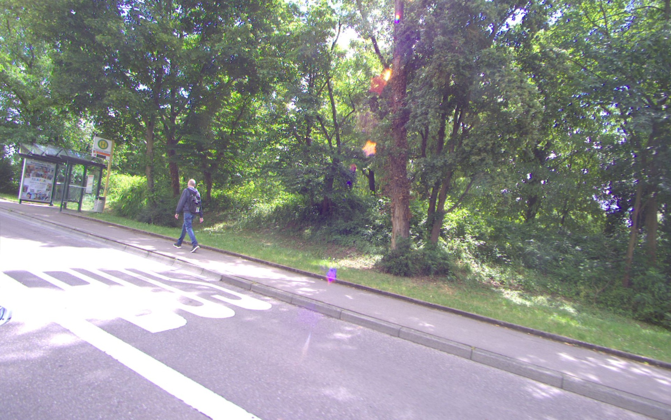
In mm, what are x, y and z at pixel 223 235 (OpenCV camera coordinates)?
(-4881, 673, 14787)

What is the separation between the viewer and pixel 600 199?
16.1 m

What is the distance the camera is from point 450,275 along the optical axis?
33.0 feet

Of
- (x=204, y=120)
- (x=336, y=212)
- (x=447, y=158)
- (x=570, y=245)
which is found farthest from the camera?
(x=204, y=120)

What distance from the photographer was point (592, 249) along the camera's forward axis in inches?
489

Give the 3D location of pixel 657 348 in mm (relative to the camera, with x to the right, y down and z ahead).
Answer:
(5405, 2086, 5825)

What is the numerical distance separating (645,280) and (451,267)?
5065 millimetres

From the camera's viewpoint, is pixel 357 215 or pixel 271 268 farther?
pixel 357 215

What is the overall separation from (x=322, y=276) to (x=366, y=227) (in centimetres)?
658

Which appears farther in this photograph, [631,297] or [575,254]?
[575,254]

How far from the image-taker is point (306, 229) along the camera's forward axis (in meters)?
15.8

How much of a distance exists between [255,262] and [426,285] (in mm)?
4519

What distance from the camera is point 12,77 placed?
62.4 feet

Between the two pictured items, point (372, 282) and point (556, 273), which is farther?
point (556, 273)

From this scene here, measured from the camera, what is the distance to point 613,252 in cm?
1239

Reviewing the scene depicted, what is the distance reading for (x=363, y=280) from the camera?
8.03 m

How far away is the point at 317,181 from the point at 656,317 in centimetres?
1043

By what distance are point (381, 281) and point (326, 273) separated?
133 cm

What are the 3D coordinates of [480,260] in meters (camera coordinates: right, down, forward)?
(4.86, 1.35, 11.68)

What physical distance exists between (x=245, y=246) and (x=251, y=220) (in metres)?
5.99

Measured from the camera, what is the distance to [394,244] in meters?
10.6

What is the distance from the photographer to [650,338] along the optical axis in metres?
6.53

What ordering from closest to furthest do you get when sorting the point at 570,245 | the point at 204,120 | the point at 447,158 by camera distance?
1. the point at 447,158
2. the point at 570,245
3. the point at 204,120
